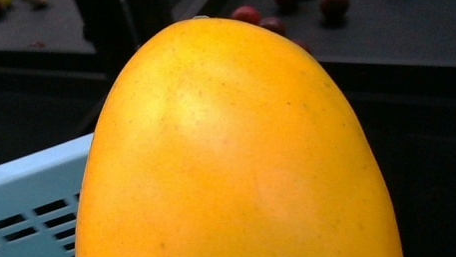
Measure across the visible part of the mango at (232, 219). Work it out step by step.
Physical span ≈ 5.6 cm
Edges: (77, 219), (395, 219)
Apparent span = 395 - 77 = 318 px
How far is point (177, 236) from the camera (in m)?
0.060
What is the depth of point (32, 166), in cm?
25.2
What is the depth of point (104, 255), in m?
0.064
